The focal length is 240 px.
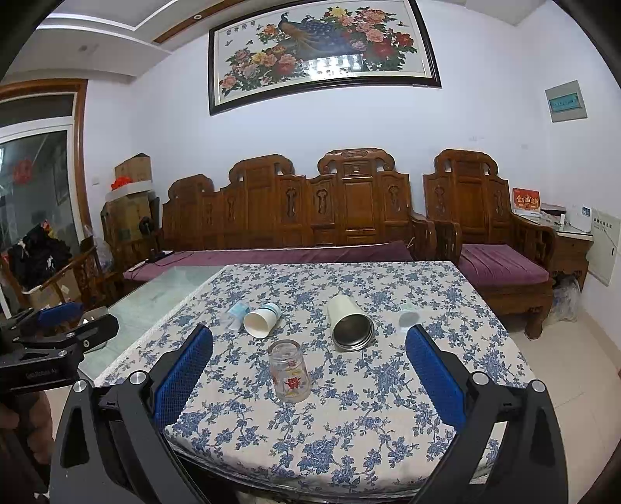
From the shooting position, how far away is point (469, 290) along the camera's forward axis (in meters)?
0.63

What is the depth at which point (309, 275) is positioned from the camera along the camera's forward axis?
34.87 inches

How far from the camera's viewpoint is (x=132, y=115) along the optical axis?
175.0 centimetres

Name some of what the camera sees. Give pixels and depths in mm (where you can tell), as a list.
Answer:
- white paper cup (262, 319): 536 mm
- small pale cup (408, 316): 497 mm
- cream steel-lined tumbler (350, 322)
- clear plastic cup (236, 312)

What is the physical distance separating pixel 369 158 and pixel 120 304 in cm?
162.6

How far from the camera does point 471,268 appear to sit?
37.08 inches

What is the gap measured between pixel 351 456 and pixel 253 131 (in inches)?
74.90

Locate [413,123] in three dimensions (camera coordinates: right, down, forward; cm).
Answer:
(70.7, -94.1, 132.0)

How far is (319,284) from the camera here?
2.623ft

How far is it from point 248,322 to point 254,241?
1.24m

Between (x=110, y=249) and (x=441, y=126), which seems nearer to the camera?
(x=441, y=126)

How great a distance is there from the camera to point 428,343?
3.70 inches

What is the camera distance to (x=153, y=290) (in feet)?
2.89

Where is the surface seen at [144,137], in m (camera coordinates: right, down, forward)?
(-1.725, -1.294, 1.805)

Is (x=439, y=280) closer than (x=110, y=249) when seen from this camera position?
Yes

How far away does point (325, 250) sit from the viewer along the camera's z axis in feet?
4.90

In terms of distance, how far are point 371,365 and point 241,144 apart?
1.77 meters

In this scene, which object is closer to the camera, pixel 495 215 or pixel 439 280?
pixel 439 280
